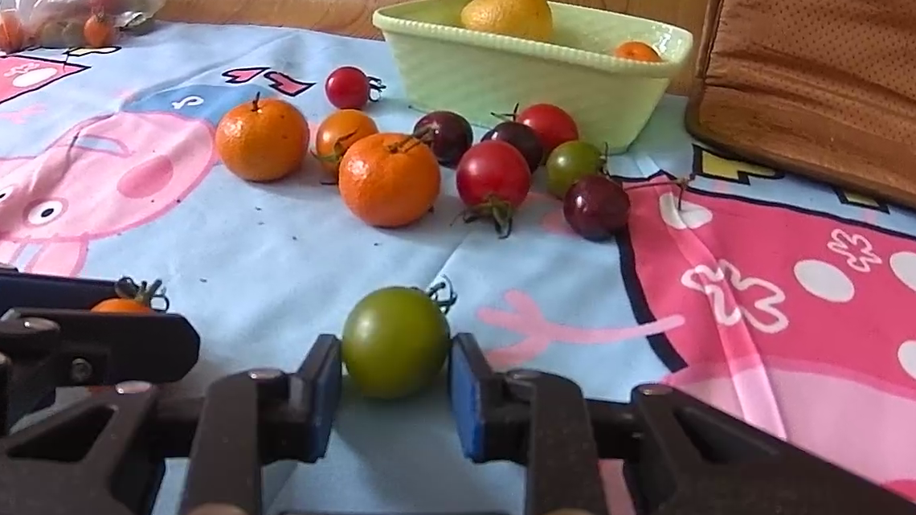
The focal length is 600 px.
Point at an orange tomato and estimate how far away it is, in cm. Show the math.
Location: (390, 179)
Edges: (339, 180), (440, 180)
Apparent span = 440 − 339 = 101 px
Physical span ≈ 3.9 cm
Distance from the camera = focal length × physical span ÷ apparent span = 600 × 3.9 ÷ 101 = 23.2 cm
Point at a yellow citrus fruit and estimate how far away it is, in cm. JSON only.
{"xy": [511, 8], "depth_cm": 36.9}
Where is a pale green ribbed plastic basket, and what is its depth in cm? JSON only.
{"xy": [471, 74], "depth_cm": 30.3}
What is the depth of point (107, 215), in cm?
24.1
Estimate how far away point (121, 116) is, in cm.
34.0
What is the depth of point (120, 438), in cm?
7.2
